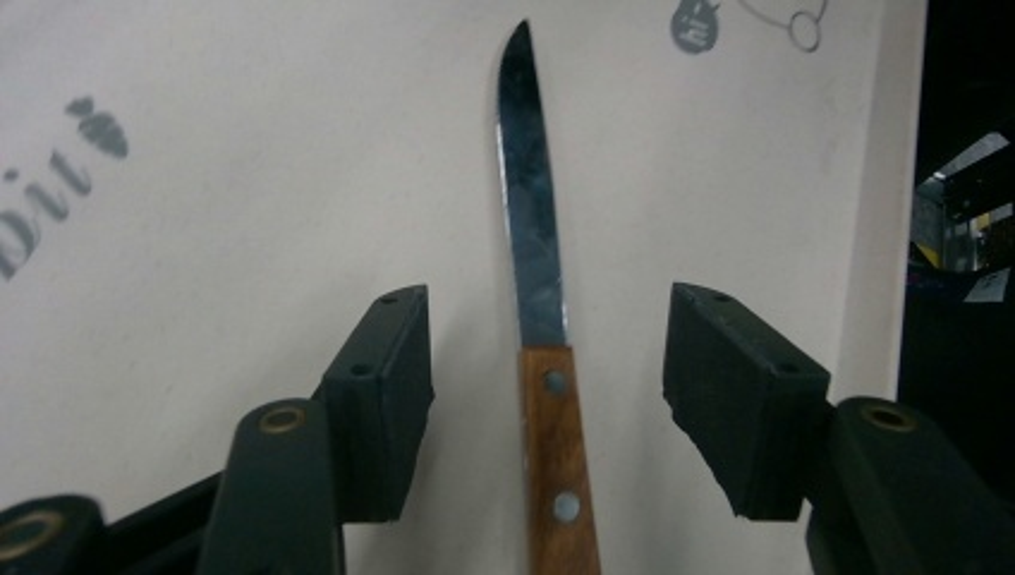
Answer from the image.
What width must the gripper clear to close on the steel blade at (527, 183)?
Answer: 1.4 cm
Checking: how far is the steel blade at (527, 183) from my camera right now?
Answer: 15.0 cm
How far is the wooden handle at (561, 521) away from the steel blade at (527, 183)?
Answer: 9.2 cm
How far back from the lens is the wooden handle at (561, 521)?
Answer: 9.3 cm
